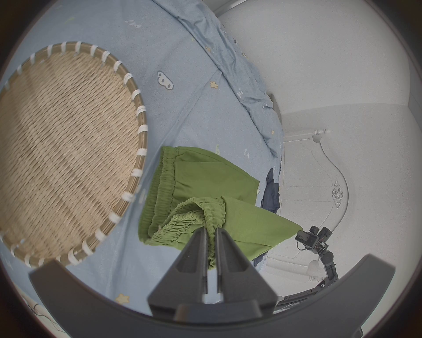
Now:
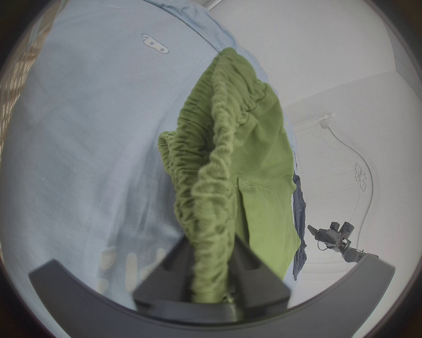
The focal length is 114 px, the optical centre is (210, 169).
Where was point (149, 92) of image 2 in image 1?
[159, 126]
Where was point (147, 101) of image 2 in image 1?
[158, 131]
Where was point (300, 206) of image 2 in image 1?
[273, 205]
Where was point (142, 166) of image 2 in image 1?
[155, 161]
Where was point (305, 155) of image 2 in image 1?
[290, 163]
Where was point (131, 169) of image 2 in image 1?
[151, 161]
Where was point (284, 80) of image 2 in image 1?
[288, 89]
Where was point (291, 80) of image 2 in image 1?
[295, 90]
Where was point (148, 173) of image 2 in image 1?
[157, 163]
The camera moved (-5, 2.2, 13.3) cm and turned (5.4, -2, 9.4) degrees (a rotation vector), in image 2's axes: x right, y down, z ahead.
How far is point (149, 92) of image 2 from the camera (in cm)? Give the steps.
Same point in image 1: (159, 126)
Lens distortion: too large to triangulate
Depth by eye ≈ 8.6 cm
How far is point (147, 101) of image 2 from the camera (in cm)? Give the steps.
Same point in image 1: (158, 131)
Lens distortion: too large to triangulate
Depth by eye ≈ 8.3 cm
